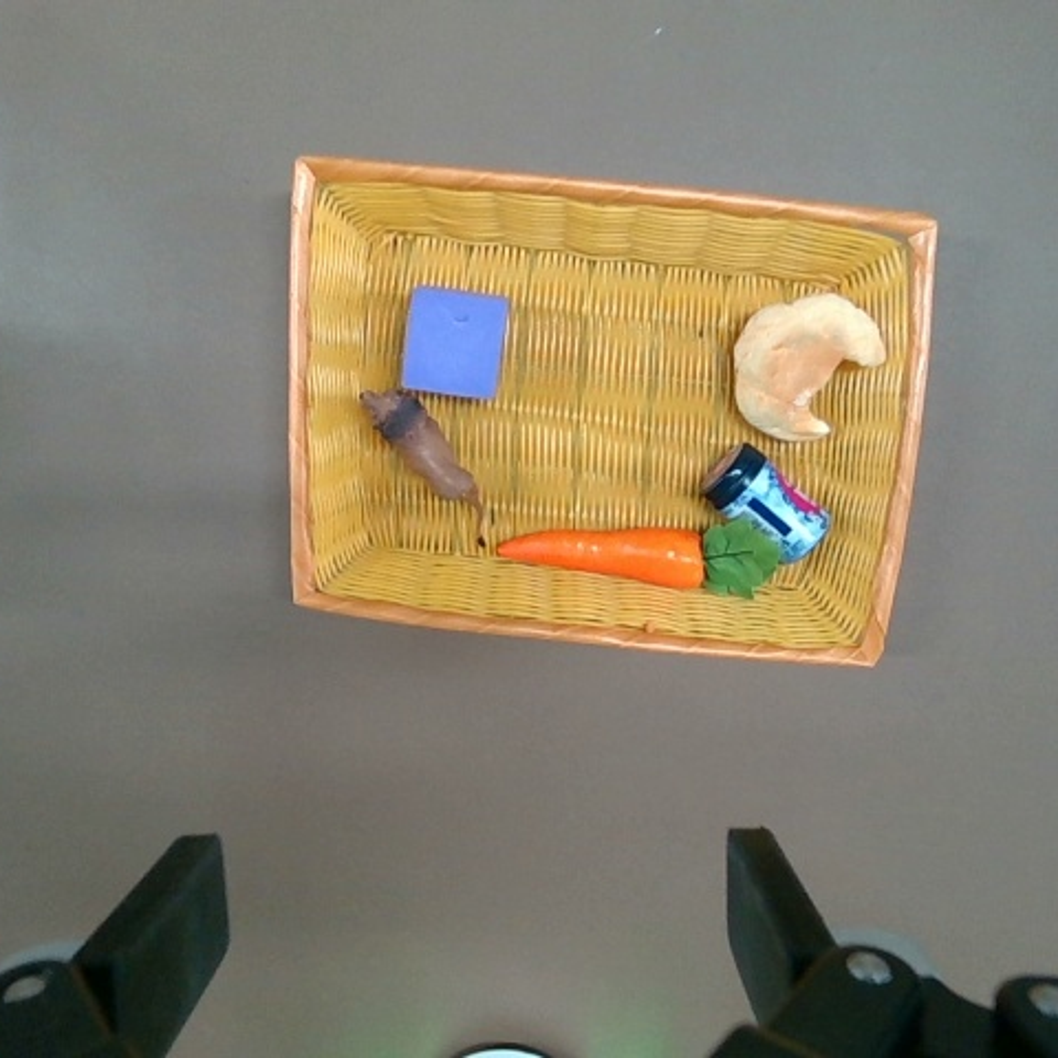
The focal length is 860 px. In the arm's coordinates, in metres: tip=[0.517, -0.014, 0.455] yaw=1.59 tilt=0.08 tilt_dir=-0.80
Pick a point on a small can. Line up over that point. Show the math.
Small can: pixel (743, 486)
Spot straight below the gripper: (553, 507)
Error right in the picture ≈ 0.125 m
Error up in the picture ≈ 0.020 m
Picture right, in the arm's axes = (cos(yaw), sin(yaw)) = (cos(1.59), sin(1.59)) = (-0.019, 1.000)
Picture up, in the arm's axes = (-sin(yaw), cos(yaw)) = (-1.000, -0.019)
Move = error right × picture right + error up × picture up = 0.125 × (-0.019, 1.000) + 0.020 × (-1.000, -0.019) = (-0.022, 0.125) m
New position = tip + move = (0.517, -0.014) + (-0.022, 0.125) = (0.495, 0.111) m
Length of the move = √((-0.022)² + 0.125²) = 0.127 m
Already lined up (within 0.02 m)? 0.127 ≥ 0.02, so no
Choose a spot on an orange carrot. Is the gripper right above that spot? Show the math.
Orange carrot: pixel (655, 556)
Spot straight below the gripper: (553, 507)
Error right in the picture ≈ 0.069 m
Error up in the picture ≈ -0.029 m
Picture right, in the arm's axes = (cos(yaw), sin(yaw)) = (cos(1.59), sin(1.59)) = (-0.019, 1.000)
Picture up, in the arm's axes = (-sin(yaw), cos(yaw)) = (-1.000, -0.019)
Move = error right × picture right + error up × picture up = 0.069 × (-0.019, 1.000) + (-0.029) × (-1.000, -0.019) = (0.028, 0.070) m
New position = tip + move = (0.517, -0.014) + (0.028, 0.070) = (0.545, 0.056) m
Length of the move = √(0.028² + 0.070²) = 0.075 m
Lined up (within 0.02 m)? 0.075 ≥ 0.02, so no
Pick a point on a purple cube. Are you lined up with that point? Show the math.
Purple cube: pixel (455, 336)
Spot straight below the gripper: (553, 507)
Error right in the picture ≈ -0.059 m
Error up in the picture ≈ 0.116 m
Picture right, in the arm's axes = (cos(yaw), sin(yaw)) = (cos(1.59), sin(1.59)) = (-0.019, 1.000)
Picture up, in the arm's axes = (-sin(yaw), cos(yaw)) = (-1.000, -0.019)
Move = error right × picture right + error up × picture up = -0.059 × (-0.019, 1.000) + 0.116 × (-1.000, -0.019) = (-0.115, -0.061) m
New position = tip + move = (0.517, -0.014) + (-0.115, -0.061) = (0.402, -0.075) m
Length of the move = √((-0.115)² + (-0.061)²) = 0.130 m
Lined up (within 0.02 m)? 0.130 ≥ 0.02, so no
